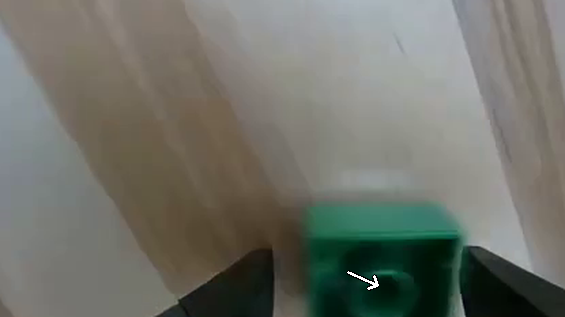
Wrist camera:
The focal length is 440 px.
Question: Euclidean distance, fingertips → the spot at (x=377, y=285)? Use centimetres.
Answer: Measured at the fingertips, my distance to the spot at (x=377, y=285) is 0.6 cm.

